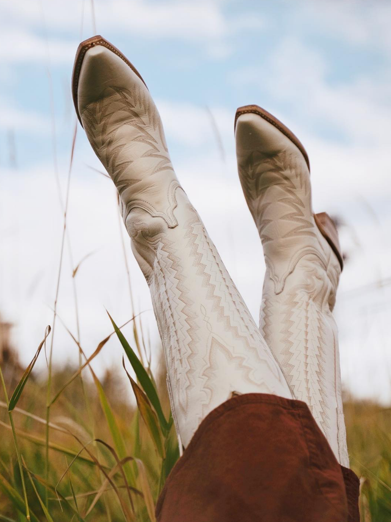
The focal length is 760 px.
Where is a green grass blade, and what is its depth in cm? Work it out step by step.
Pixel: (142, 376)
Edge pixels: (106, 310), (166, 430)
Apparent size = sqrt((166 - 106)^2 + (430 - 310)^2) = 134 px
Physical size ≈ 18.3 cm
Distance = focal length * physical size / apparent size = 760 * 18.3 / 134 = 103.8 cm
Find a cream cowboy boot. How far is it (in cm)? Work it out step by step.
Pixel: (169, 246)
Edge pixels: (91, 39), (229, 396)
Apparent size = sqrt((229 - 91)^2 + (396 - 39)^2) = 383 px
Physical size ≈ 52.2 cm
Distance = focal length * physical size / apparent size = 760 * 52.2 / 383 = 103.6 cm
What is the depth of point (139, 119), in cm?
119.2
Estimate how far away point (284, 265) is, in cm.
123.5
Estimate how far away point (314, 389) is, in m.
1.051
